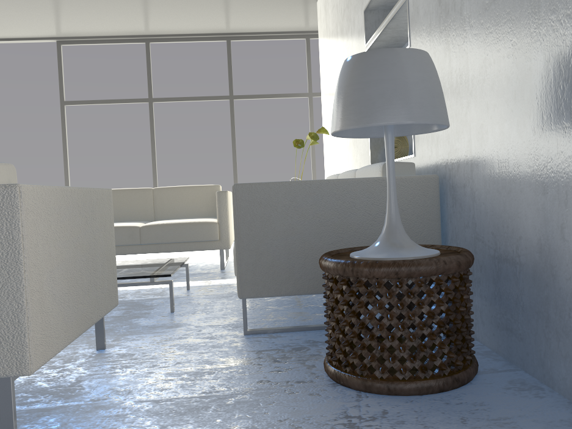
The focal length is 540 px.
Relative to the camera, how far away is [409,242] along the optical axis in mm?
1571

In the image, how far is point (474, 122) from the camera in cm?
180

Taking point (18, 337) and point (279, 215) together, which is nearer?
point (18, 337)

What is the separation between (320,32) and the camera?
5419mm

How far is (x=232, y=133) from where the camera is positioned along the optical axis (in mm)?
6552

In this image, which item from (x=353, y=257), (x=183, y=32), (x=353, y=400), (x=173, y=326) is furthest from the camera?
(x=183, y=32)

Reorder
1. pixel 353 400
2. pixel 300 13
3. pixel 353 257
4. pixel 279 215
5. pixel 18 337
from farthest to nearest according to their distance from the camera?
pixel 300 13, pixel 279 215, pixel 353 257, pixel 353 400, pixel 18 337

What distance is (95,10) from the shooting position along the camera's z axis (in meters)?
5.50

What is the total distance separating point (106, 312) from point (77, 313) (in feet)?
1.00

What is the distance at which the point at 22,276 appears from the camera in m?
1.23

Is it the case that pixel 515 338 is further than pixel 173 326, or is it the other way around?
pixel 173 326

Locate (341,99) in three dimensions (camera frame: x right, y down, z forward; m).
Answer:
(0.16, -0.33, 1.53)

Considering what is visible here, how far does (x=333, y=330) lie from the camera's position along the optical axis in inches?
61.5

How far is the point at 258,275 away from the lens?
2.06 m

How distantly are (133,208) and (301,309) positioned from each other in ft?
8.24

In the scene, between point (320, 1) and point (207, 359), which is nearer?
point (207, 359)

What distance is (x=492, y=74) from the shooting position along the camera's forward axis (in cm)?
165

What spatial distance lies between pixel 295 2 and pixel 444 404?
195 inches

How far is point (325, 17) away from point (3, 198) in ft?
14.2

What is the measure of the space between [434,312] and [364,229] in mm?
695

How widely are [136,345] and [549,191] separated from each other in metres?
1.52

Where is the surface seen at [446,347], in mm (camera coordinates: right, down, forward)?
(422, 350, 1420)

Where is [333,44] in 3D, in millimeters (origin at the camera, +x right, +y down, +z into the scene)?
(407, -1473, 4658)
